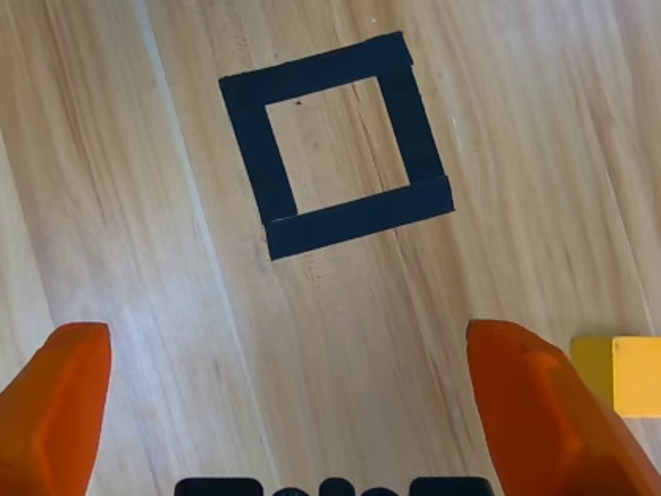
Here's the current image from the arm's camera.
Say which is nearer to the lens: the black tape square at (362, 221) or the spot at (580, 406). Answer in a sentence.
The nearer one is the spot at (580, 406).
I need to know if the spot at (157, 338) is closer than 400 millimeters to the camera.
Yes
Depth-wise, the spot at (649, 38) or the yellow cube at (655, 374): which comes first? Answer in a sentence.
That's the yellow cube at (655, 374).
